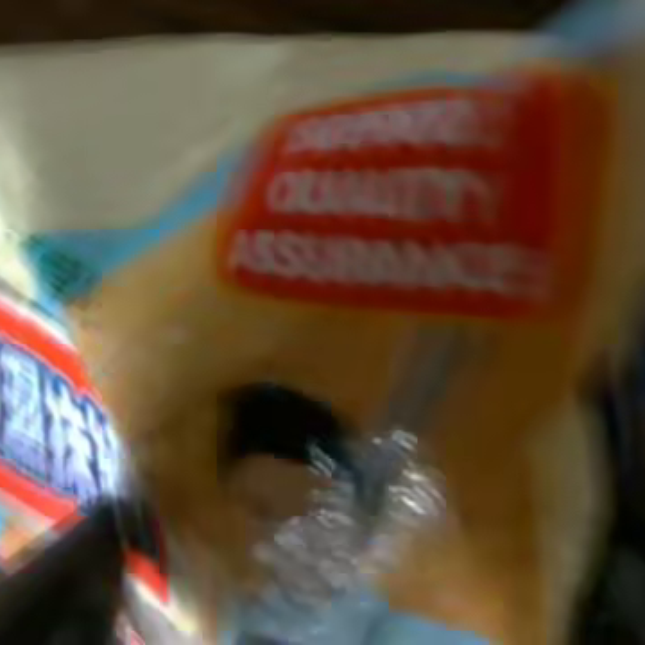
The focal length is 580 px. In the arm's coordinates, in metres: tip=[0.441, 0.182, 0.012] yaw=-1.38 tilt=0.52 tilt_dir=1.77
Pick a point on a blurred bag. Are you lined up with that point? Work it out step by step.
Blurred bag: pixel (350, 197)
Where the gripper would land: (324, 533)
Offset right in the image ≈ 0.008 m
Offset up in the image ≈ 0.058 m
Image right, in the arm's axes = (cos(yaw), sin(yaw)) = (cos(-1.38), sin(-1.38)) = (0.190, -0.982)
Image up, in the arm's axes = (-sin(yaw), cos(yaw)) = (0.982, 0.190)
Move = offset right × image right + offset up × image up = 0.008 × (0.190, -0.982) + 0.058 × (0.982, 0.190) = (0.058, 0.003) m
New position = tip + move = (0.441, 0.182) + (0.058, 0.003) = (0.499, 0.185) m
Distance to move = √(0.058² + 0.003²) = 0.058 m
Lined up (within 0.02 m)? 0.058 ≥ 0.02, so no
